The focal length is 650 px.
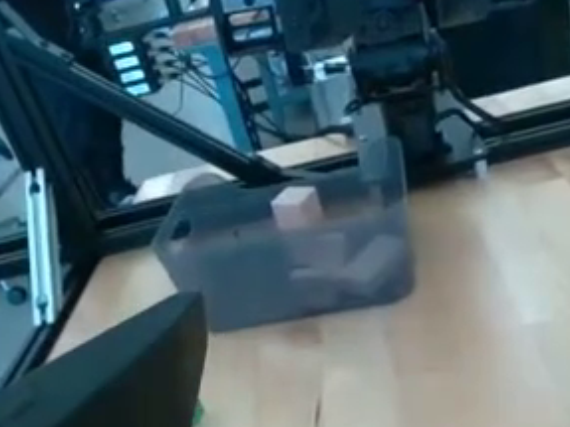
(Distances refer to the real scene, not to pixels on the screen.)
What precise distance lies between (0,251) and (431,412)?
533 millimetres

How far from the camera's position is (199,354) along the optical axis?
0.102 meters

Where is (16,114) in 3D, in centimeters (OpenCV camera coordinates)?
(-24.5, -9.2, 62.1)

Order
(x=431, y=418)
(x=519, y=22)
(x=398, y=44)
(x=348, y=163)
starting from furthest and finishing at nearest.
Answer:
(x=519, y=22) > (x=348, y=163) > (x=398, y=44) > (x=431, y=418)

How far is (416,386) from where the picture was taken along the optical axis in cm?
39.7

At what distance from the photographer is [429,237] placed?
21.21 inches

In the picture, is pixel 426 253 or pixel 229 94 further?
pixel 229 94

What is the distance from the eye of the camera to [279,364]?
454 millimetres

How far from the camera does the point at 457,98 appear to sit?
0.639 meters

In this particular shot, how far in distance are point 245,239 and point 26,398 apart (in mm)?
389

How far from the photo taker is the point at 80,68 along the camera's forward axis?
0.607 metres

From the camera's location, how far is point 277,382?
1.437ft

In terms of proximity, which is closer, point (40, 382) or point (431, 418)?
point (40, 382)

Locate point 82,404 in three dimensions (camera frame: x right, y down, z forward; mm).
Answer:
(-20, 19, 68)

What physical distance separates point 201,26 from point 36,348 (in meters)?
1.434

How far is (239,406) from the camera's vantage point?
1.412 feet

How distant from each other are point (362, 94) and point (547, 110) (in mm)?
216

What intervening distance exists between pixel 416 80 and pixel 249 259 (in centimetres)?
25.2

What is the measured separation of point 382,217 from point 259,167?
0.217 m

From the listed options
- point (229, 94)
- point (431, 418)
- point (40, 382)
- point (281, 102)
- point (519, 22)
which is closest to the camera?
point (40, 382)

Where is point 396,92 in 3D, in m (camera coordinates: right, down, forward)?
(0.108, -0.116, 0.602)

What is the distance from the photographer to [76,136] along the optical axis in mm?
662

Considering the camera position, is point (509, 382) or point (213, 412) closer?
point (509, 382)
